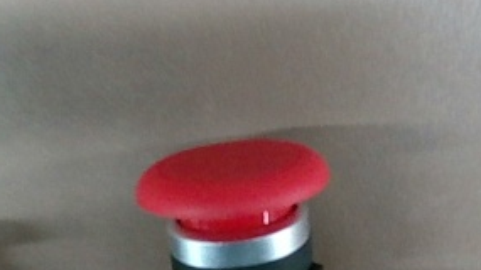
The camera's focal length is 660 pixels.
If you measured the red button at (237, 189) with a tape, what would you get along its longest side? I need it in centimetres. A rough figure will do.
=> 4 centimetres
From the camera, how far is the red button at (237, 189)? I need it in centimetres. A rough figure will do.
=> 13 centimetres
